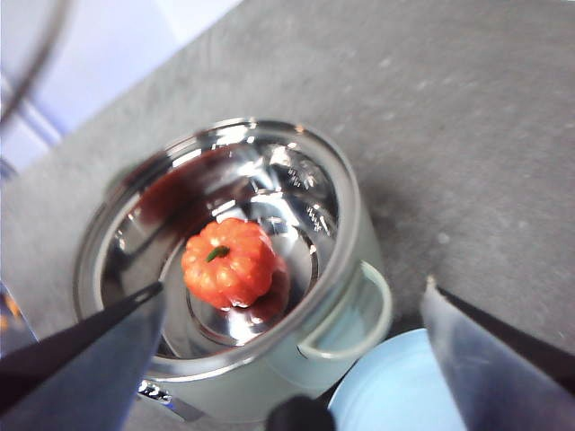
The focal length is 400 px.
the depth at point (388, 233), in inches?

16.4 inches

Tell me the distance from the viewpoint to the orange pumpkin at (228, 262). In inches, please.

12.8 inches

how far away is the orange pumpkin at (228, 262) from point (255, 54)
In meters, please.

0.494 meters

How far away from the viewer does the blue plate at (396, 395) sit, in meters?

0.328 meters

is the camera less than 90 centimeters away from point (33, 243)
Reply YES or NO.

YES

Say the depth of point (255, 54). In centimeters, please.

70.5 centimeters

